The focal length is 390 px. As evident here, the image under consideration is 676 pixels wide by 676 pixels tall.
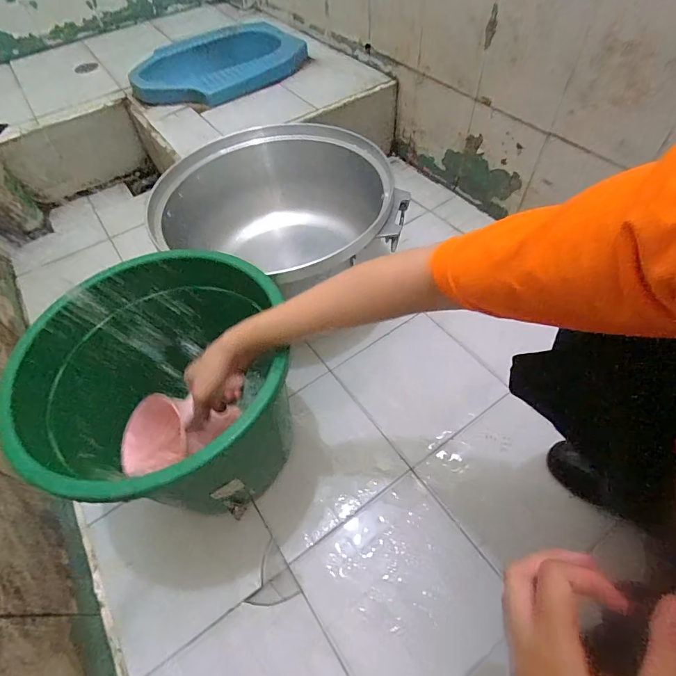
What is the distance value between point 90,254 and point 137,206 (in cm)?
27.9

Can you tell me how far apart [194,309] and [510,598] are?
0.548 metres

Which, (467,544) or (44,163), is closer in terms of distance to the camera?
(467,544)

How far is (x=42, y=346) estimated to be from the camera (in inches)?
21.95

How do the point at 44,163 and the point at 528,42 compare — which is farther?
the point at 44,163

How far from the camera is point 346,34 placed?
1.134 meters

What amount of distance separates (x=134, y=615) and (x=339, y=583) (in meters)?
0.310

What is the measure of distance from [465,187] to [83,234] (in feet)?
3.568

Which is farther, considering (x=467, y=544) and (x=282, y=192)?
(x=282, y=192)

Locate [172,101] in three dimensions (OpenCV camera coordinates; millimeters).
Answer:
(-453, -644, 1078)

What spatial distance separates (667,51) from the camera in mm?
581

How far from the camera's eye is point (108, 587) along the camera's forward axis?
2.026 ft

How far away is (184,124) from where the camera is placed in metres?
1.010

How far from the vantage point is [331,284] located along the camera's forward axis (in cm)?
40.9

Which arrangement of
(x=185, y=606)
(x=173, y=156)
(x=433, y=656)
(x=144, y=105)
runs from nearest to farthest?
(x=433, y=656)
(x=185, y=606)
(x=173, y=156)
(x=144, y=105)

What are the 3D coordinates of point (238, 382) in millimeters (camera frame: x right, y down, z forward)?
(-123, 55, 486)

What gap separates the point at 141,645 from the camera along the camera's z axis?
1.875 ft

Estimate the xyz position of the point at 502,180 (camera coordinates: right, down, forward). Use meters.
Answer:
(0.404, -0.387, 0.969)

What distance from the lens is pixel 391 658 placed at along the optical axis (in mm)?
542

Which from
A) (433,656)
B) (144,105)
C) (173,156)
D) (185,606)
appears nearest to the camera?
(433,656)

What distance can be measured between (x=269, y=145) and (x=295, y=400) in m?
0.597

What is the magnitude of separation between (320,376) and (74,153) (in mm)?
1049

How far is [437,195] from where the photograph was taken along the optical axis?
1135 millimetres
